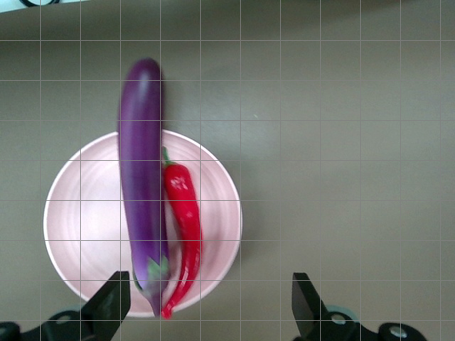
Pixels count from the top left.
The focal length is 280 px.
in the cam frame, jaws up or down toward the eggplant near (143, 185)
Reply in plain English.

In the camera picture, the vertical way to aim at the eggplant near (143, 185) is up.

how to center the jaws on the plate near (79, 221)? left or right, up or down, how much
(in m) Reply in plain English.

To center the plate near (79, 221) on the tool axis, the gripper moves 0.147 m left and 0.002 m up.

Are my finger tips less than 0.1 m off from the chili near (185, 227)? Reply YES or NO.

NO

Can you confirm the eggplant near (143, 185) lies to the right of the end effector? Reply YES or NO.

NO

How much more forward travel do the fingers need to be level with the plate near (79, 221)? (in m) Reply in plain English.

In the gripper's forward direction, the gap from the tips to the plate near (79, 221) measures 0.122 m.

